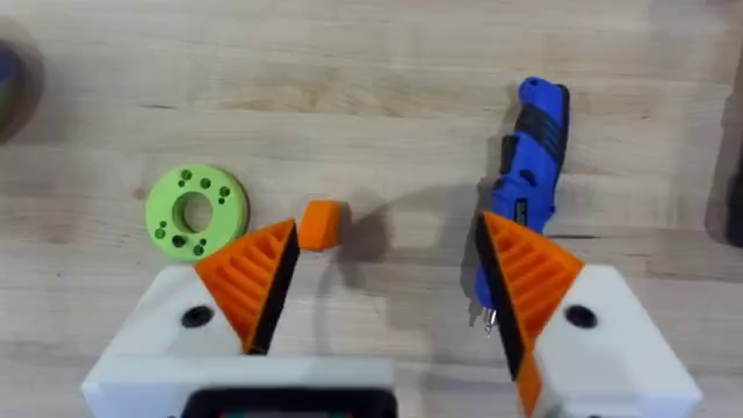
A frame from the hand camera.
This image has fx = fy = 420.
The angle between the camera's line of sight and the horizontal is 87°.
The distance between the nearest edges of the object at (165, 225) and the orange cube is 0.065 m.
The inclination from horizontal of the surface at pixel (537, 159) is 6°.
